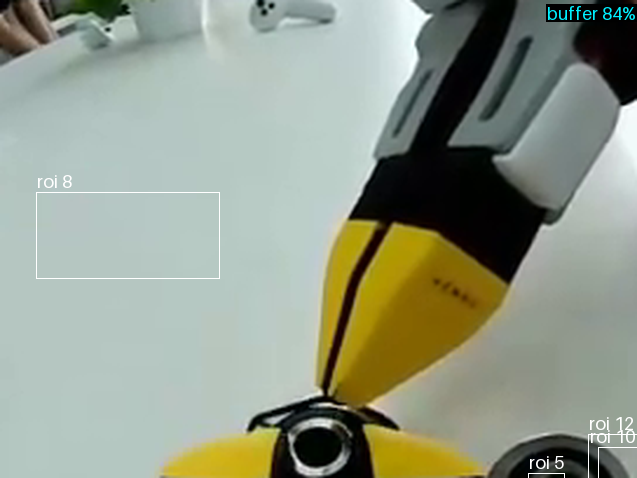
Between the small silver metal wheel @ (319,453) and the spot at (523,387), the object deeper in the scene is the spot at (523,387).
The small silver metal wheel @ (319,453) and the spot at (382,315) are 4.6 centimeters apart.
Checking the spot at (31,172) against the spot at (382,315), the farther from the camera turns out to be the spot at (31,172).
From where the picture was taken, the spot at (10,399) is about 17.3 centimeters away.
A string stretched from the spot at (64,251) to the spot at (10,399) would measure 10.8 centimeters.
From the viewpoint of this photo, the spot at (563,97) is 10.4 centimeters away.
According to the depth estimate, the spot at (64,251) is 26.1 centimeters from the camera.
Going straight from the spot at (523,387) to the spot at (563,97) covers 10.0 centimeters.
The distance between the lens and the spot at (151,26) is 74.9 centimeters.
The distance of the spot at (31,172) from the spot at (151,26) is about 48.6 centimeters.
